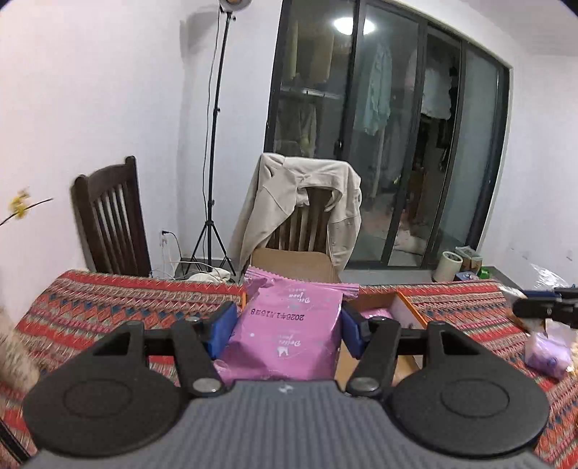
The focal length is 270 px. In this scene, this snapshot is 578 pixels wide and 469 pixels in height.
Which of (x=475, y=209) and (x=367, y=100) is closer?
(x=367, y=100)

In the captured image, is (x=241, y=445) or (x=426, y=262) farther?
(x=426, y=262)

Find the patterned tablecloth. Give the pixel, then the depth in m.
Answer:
[108, 299], 0.478 m

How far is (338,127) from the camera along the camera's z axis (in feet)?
6.087

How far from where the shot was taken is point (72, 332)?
367 millimetres

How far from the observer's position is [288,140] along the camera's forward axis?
1.861 meters

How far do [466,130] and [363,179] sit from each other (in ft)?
3.754

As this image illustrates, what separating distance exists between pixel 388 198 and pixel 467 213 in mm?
960

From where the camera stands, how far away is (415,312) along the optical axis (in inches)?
18.26

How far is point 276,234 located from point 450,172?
1780 millimetres

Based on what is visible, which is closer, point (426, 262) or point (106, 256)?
point (106, 256)

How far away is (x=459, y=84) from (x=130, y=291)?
2.651m

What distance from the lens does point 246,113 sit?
160.3cm

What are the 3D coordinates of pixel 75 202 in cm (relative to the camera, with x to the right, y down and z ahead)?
(-58.3, -10.5, 56.9)

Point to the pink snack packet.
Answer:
(285, 336)

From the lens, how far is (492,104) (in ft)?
5.874

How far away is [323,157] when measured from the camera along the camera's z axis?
76.35 inches

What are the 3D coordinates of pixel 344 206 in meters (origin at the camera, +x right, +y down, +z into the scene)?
(0.267, -0.161, 1.236)

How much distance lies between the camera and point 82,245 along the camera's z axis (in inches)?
24.41
